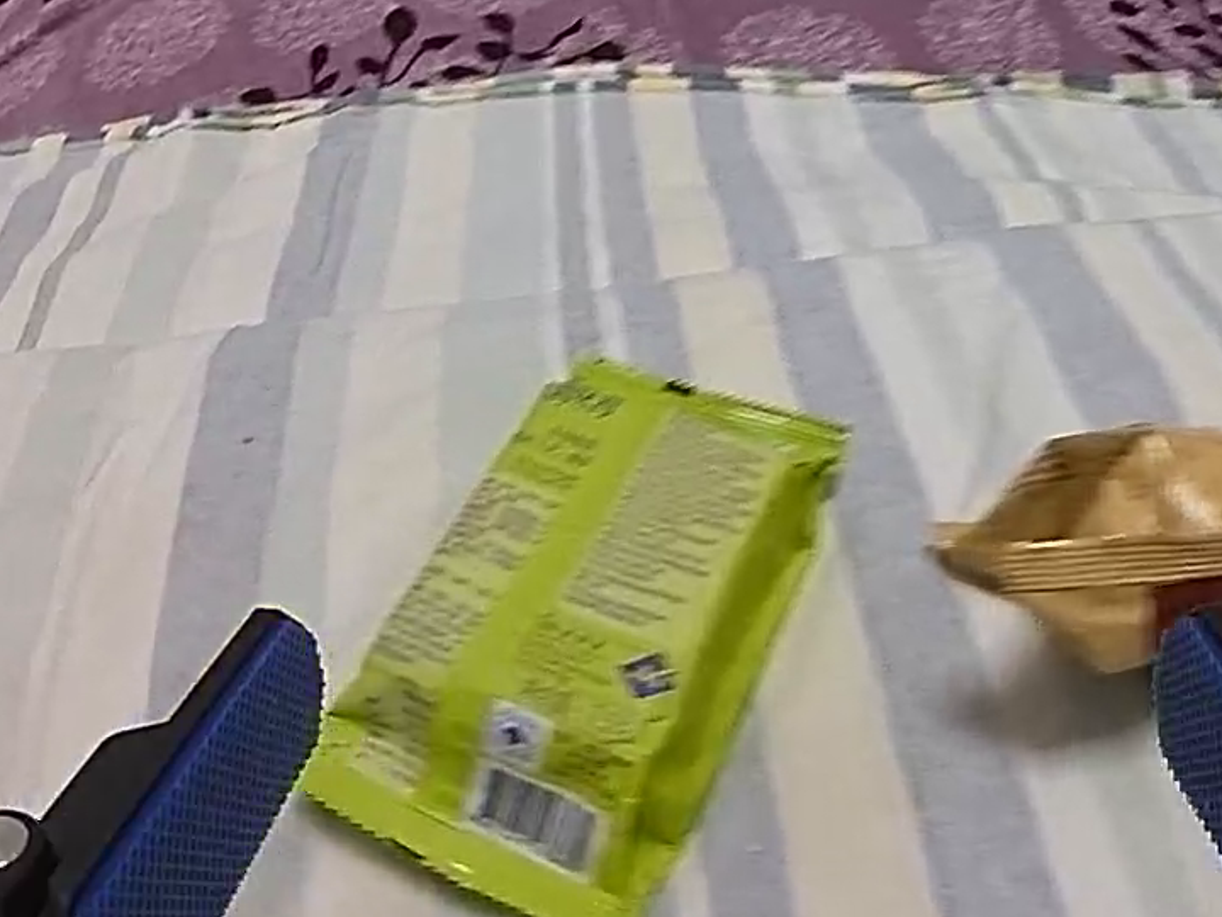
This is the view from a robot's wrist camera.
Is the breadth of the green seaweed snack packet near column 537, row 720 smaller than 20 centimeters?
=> Yep
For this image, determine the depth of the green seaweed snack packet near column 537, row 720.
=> Somewhere near 192 millimeters.
